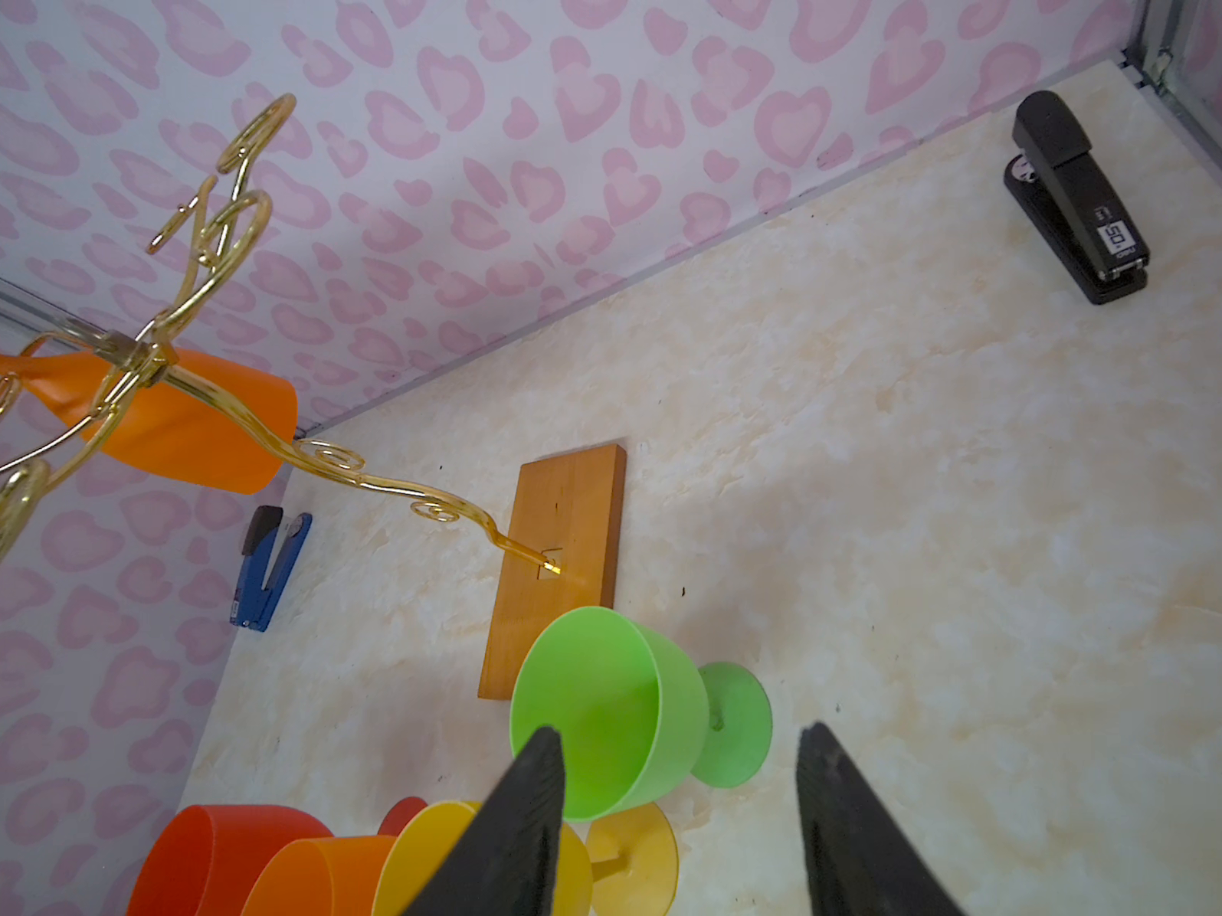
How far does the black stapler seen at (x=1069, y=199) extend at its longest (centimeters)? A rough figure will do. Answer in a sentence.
The object referred to as the black stapler seen at (x=1069, y=199) is roughly 15 cm long.

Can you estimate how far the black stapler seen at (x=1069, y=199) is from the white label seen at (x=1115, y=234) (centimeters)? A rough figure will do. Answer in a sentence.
Taking depth into account, the white label seen at (x=1115, y=234) and the black stapler seen at (x=1069, y=199) are 4 cm apart.

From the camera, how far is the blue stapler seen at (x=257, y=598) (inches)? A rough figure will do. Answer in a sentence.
The blue stapler seen at (x=257, y=598) sits 26 in from the camera.

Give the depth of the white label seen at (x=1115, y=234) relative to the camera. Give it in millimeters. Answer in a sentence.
The depth of the white label seen at (x=1115, y=234) is 336 mm.

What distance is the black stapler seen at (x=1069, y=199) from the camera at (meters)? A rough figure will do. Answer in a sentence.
The camera sees the black stapler seen at (x=1069, y=199) at a depth of 0.35 m.

